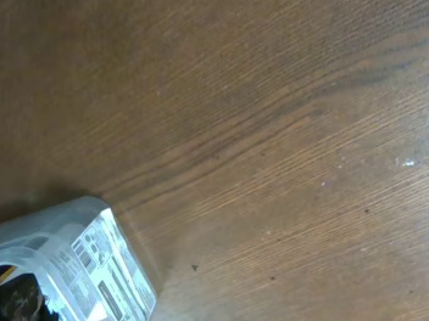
Measure the straight-line distance from the surface at [124, 258] to the label sticker at [120, 281]. A rough figure will do. Tell me briefly.
About 2 cm apart.
Give the depth of the container at [54, 263] relative to the camera. A rough figure will do. Tell me briefly.
Estimated at 23 cm.
How far is the surface at [245, 146] to the container at [54, 263]? A rough figure will do. Tell me briefly.
About 14 cm, straight-line.
Is the gap between the camera and the surface at [245, 118] smaller than 10 cm? Yes or no?
No
